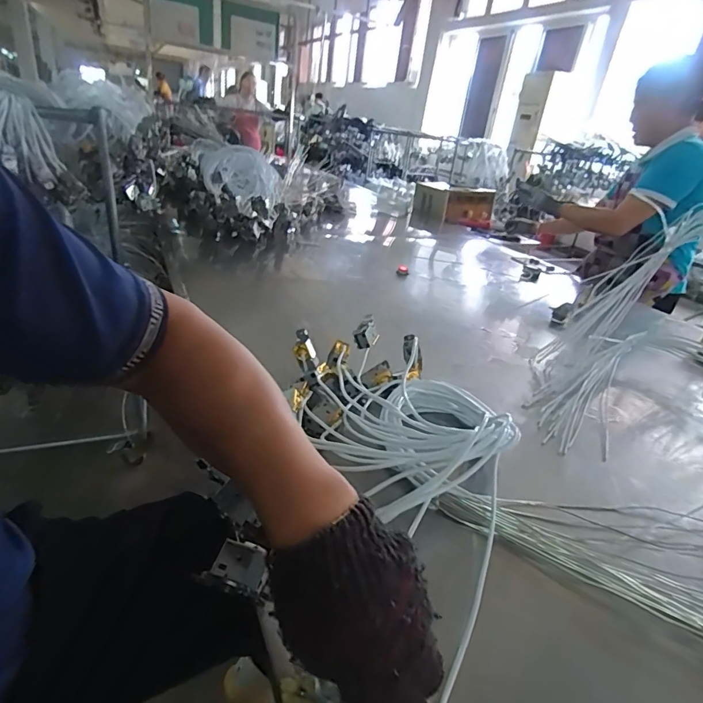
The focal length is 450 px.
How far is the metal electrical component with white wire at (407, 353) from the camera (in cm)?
68.9
